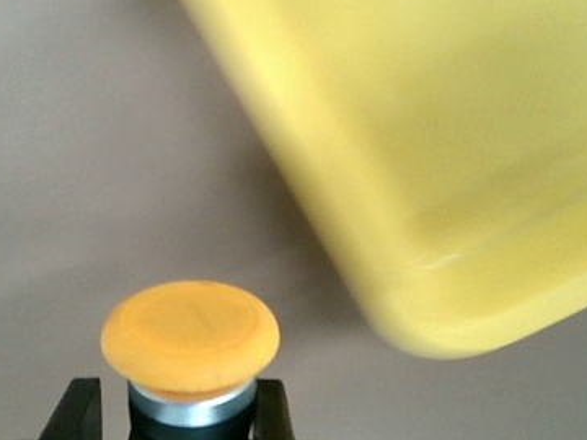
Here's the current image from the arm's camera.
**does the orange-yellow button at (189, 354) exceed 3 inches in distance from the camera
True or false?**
True.

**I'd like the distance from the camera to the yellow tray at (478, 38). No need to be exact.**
9 inches.

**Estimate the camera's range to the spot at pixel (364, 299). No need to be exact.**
10 inches.

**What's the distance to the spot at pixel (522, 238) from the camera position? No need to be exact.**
10 inches.

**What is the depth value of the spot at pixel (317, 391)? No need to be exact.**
11 inches.

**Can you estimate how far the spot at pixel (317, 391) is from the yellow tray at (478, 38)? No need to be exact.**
6 inches.

